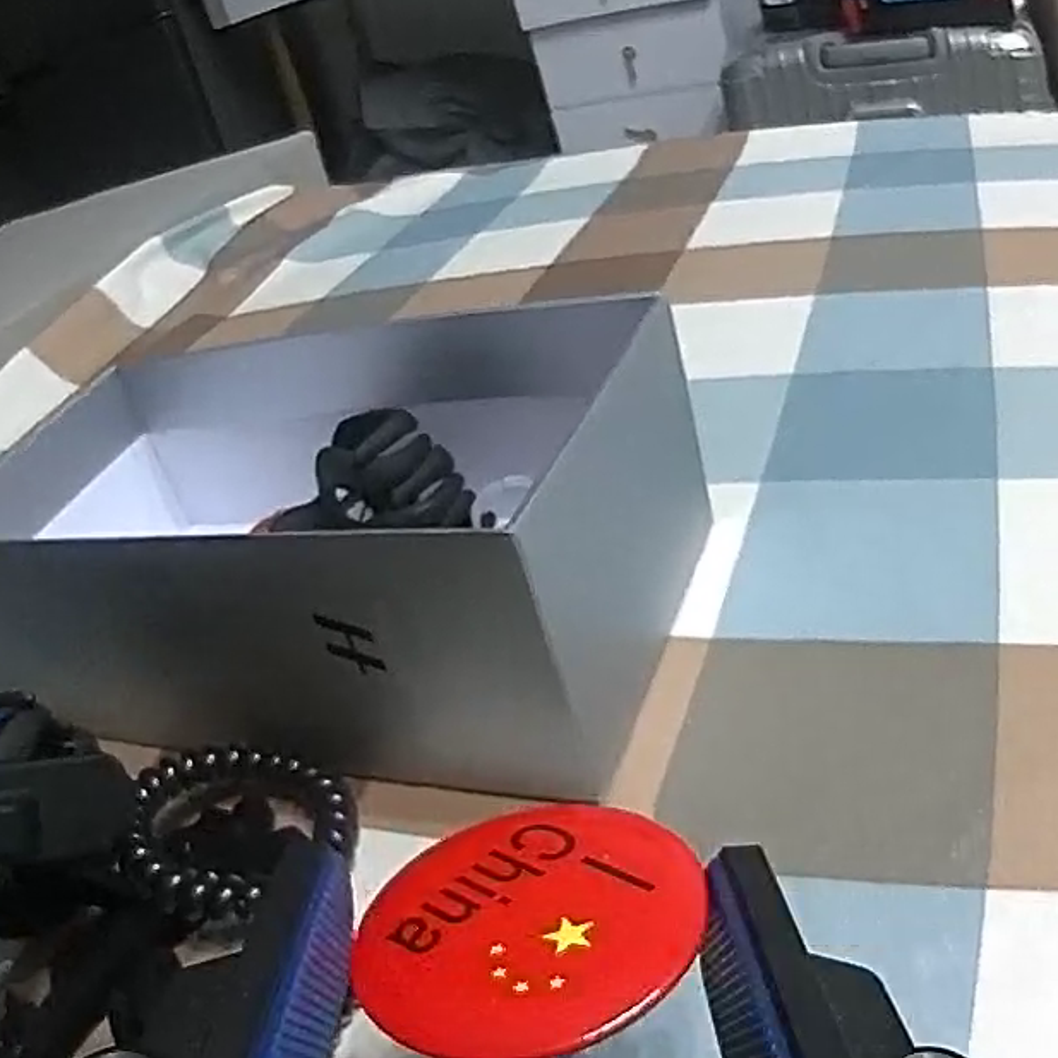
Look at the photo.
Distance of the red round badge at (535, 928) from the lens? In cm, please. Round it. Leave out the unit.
11
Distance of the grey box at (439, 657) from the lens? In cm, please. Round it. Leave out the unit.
19
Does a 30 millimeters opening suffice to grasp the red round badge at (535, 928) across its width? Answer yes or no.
no
